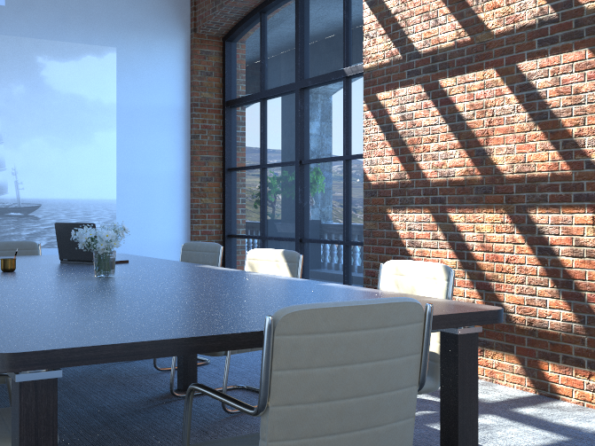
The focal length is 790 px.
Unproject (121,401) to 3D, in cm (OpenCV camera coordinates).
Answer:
(-108, 110, 486)

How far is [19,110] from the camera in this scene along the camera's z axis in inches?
345

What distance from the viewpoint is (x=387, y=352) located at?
2.21m

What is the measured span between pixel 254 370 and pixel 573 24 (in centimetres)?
321

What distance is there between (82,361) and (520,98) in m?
3.83

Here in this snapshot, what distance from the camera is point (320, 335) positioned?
6.87ft

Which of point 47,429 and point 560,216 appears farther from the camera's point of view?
point 560,216

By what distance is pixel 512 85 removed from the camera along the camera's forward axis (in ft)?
16.9

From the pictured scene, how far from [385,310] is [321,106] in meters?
6.07

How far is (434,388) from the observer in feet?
11.7

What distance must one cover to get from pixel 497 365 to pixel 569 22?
2278 millimetres

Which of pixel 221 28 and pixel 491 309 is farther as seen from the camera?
pixel 221 28

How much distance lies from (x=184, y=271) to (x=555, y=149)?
7.87 ft

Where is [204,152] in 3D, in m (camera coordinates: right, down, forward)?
(-1.16, -0.87, 9.78)

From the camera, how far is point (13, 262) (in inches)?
183

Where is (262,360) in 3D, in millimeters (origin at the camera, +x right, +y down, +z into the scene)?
(-89, 355, 2035)

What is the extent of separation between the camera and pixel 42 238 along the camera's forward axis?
29.2 feet

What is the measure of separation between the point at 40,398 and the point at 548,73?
3.86 m

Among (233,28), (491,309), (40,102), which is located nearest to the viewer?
(491,309)

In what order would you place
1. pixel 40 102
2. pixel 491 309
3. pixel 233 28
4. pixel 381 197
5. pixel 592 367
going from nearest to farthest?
pixel 491 309
pixel 592 367
pixel 381 197
pixel 40 102
pixel 233 28

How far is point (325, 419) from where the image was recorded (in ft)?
7.01

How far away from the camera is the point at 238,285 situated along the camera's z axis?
3772 mm

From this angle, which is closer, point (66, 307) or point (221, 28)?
point (66, 307)
